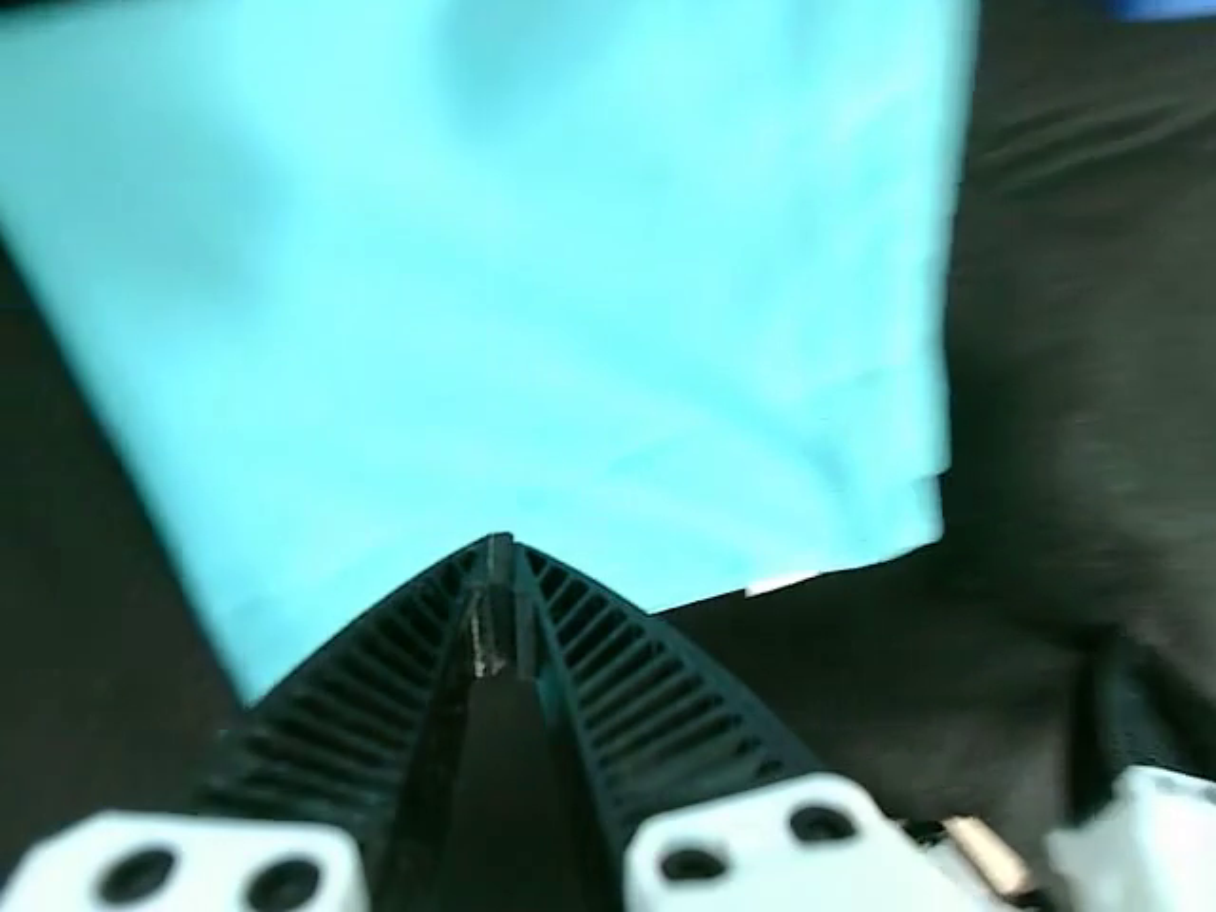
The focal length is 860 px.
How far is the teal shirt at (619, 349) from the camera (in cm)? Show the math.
Real size ≈ 19.7 cm
Endpoints: (67, 349), (939, 349)
Size in the image = 939 - 67 = 872 px
Distance from the camera = focal length × real size / size in the image = 860 × 19.7 / 872 = 19.4 cm
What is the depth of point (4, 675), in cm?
22.6
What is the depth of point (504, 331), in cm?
19.4
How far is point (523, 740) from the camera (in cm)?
22.6
